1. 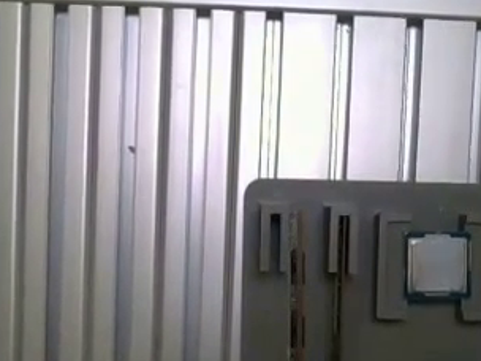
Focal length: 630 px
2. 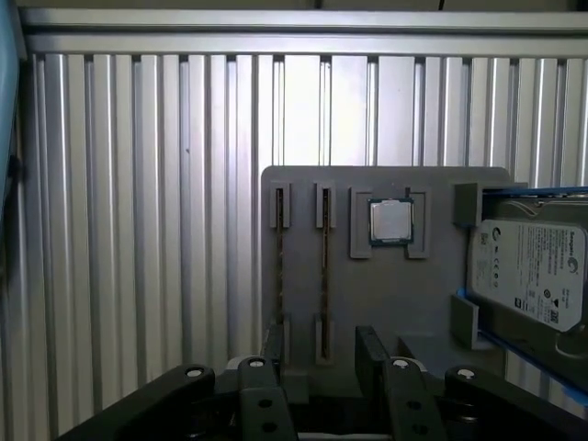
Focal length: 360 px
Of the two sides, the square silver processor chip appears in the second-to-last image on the right.
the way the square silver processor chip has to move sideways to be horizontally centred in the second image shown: left.
